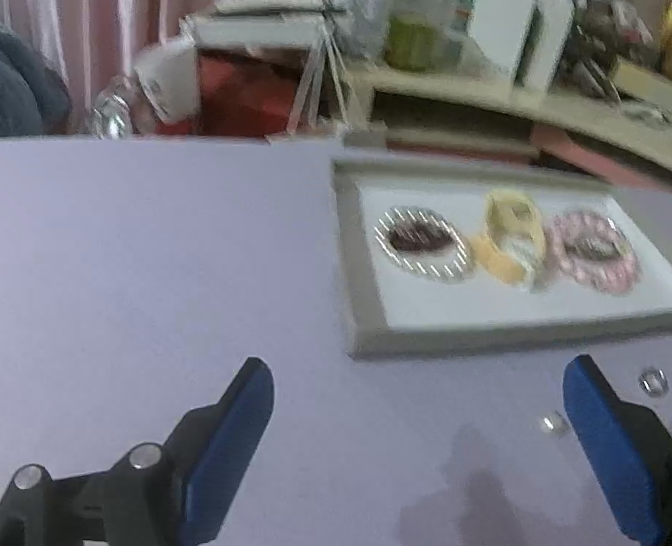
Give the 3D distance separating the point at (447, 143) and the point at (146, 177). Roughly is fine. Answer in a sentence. It's about 22 inches.
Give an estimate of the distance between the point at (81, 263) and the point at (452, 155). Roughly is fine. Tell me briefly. ~27 inches
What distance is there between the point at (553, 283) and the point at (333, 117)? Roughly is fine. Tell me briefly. Close to 21 inches.
